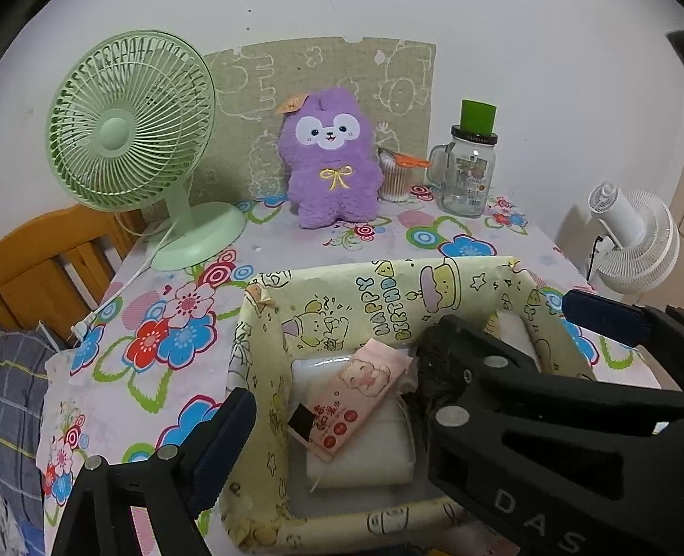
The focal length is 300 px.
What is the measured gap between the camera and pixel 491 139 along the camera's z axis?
0.360m

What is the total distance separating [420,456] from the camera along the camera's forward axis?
16.8 cm

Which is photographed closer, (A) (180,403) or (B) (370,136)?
(A) (180,403)

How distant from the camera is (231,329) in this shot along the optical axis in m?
0.284

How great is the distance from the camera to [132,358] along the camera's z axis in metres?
0.255

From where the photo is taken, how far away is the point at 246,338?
0.153 m

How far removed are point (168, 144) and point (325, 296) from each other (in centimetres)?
23.7

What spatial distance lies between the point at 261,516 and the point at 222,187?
519mm

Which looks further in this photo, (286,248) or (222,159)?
(222,159)

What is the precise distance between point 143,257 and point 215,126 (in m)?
0.244

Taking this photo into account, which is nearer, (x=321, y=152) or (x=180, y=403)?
(x=180, y=403)

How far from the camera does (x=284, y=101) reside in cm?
41.8

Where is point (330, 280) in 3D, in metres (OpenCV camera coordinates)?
(-0.007, 0.002, 0.191)

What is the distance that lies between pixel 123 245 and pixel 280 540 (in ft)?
1.927

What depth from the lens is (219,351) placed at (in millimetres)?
262

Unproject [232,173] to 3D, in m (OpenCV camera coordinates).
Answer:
(-0.196, -0.189, 0.483)

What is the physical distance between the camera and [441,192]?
1.466 feet

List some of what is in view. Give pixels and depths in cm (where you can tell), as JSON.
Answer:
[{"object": "green desk fan", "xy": [133, 138]}, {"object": "pink tissue pack", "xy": [354, 398], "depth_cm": 18.0}, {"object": "purple plush bunny", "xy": [330, 162], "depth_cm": 38.1}, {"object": "yellow cartoon-print box", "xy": [340, 306], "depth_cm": 20.2}, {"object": "white pack", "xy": [359, 455], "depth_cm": 15.5}, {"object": "green lid", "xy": [478, 118], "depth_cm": 34.7}]
